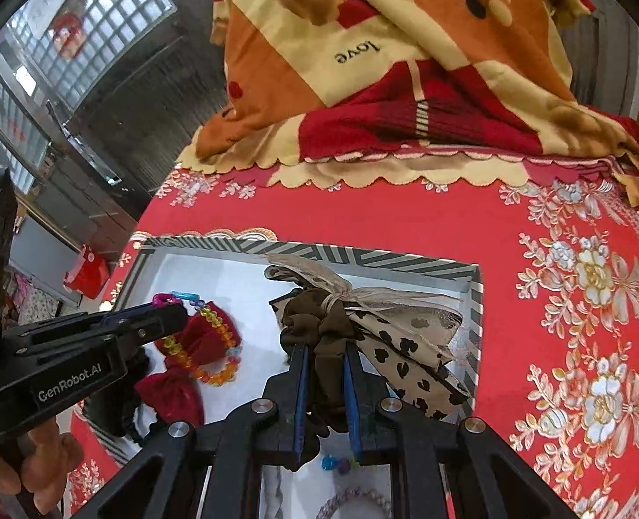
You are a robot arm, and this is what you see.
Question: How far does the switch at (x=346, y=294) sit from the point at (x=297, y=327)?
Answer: no switch visible

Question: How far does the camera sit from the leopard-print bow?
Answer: around 10.9 centimeters

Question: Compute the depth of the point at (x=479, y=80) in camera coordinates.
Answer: around 21.4 centimeters

